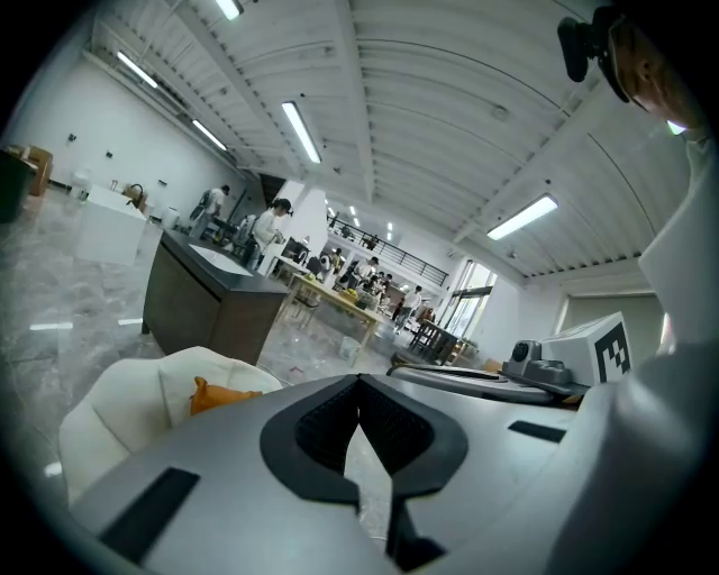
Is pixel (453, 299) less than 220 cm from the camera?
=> No
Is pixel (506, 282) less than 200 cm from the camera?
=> No
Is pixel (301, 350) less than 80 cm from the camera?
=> No
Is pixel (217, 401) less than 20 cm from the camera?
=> No
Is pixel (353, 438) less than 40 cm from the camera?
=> No
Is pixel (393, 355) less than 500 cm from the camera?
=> Yes
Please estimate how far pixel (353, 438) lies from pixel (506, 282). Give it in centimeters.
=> Straight-line distance, pixel (353, 438) to pixel (506, 282): 466 cm.
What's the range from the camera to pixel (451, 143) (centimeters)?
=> From the viewpoint of this photo, pixel (451, 143) is 142 cm away.
